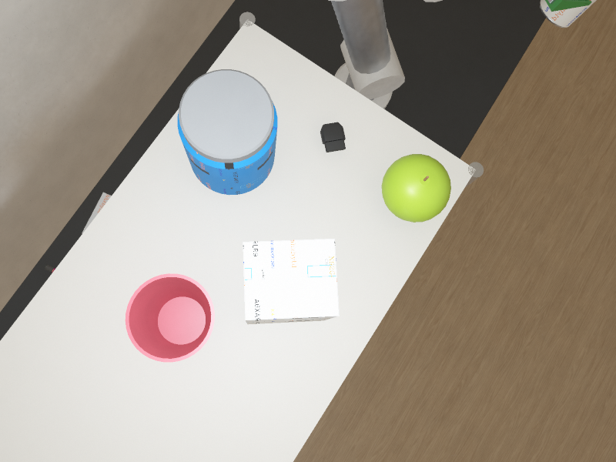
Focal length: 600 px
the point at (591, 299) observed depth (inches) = 77.0
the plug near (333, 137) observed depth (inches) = 24.5
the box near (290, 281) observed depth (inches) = 19.0
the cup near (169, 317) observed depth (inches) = 22.9
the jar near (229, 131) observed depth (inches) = 19.7
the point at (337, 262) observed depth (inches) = 24.0
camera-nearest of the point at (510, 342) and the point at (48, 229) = point at (48, 229)
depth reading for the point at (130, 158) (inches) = 42.4
